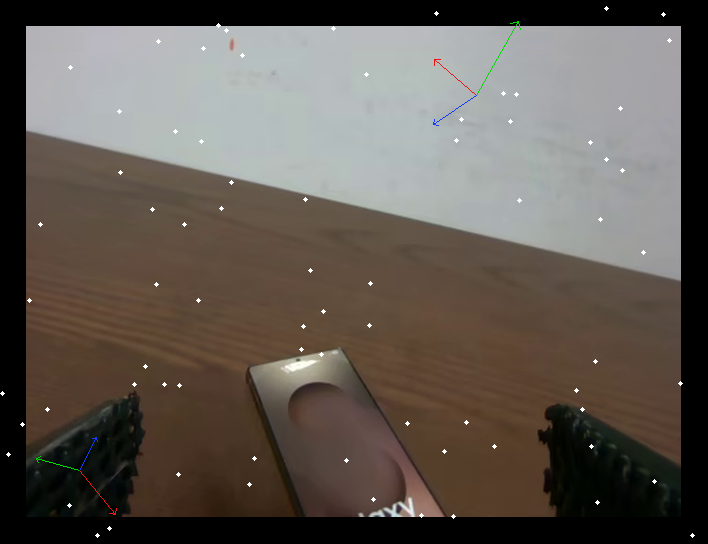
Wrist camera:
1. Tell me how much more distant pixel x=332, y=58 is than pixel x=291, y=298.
about 4.8 inches
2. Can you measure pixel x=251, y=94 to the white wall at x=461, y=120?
about 10.5 inches
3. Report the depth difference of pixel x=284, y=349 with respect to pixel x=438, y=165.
about -9.4 inches
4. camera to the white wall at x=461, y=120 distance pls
about 21.9 inches
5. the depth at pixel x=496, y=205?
about 24.0 inches
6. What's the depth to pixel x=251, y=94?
about 21.9 inches
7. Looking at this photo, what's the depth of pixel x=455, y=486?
about 11.0 inches
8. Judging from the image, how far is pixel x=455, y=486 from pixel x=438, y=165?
about 16.4 inches
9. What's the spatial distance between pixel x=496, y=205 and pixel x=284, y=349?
about 15.4 inches
